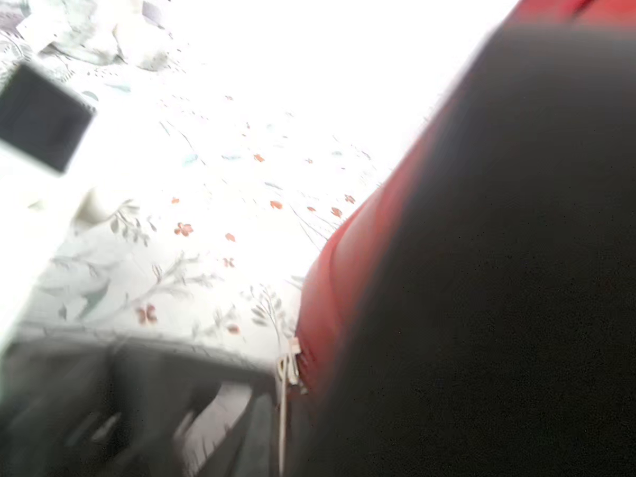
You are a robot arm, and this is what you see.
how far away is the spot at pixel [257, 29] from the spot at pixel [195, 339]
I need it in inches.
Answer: Best guess: 19.4 in.
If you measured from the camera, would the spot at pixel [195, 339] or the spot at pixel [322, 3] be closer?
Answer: The spot at pixel [195, 339] is nearer.
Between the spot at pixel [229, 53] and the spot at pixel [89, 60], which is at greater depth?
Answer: The farther one is the spot at pixel [229, 53].
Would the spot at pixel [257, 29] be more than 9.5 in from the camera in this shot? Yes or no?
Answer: yes
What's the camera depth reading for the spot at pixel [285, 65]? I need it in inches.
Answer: Maybe 22.2 in.
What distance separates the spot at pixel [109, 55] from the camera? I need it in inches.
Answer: 15.0 in.
